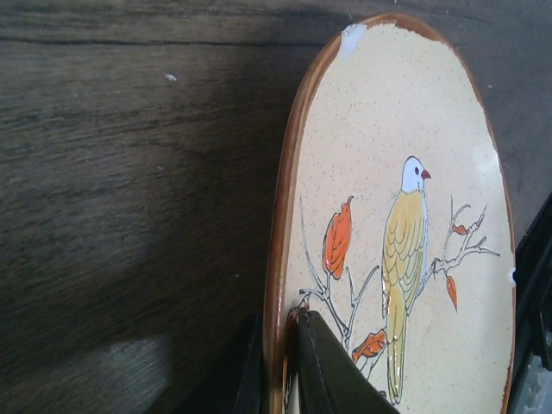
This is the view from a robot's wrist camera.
<question>How far is point <59, 59> from me, looking through this camera?
[1] 14.3 cm
[2] 7.4 cm</question>
<answer>[2]</answer>
<question>Camera distance of point <20, 373>?
[1] 18.3 cm
[2] 6.7 cm
[3] 30.3 cm
[4] 11.0 cm</question>
<answer>[2]</answer>
<question>Let me know the depth of point <34, 398>.
[1] 3.7 cm
[2] 6.8 cm
[3] 2.0 cm</question>
<answer>[2]</answer>
<question>What's the as-the-crow-flies distance from point <20, 373> to point <485, 122>?
[1] 22.9 cm
[2] 15.1 cm
[3] 52.7 cm
[4] 34.7 cm</question>
<answer>[1]</answer>
<question>Is point <273, 347> further away from the camera than point <485, 122>?
[1] Yes
[2] No</question>
<answer>[2]</answer>
<question>depth from camera for point <348, 279>
[1] 7.9 cm
[2] 33.4 cm
[3] 20.6 cm
[4] 12.8 cm</question>
<answer>[4]</answer>
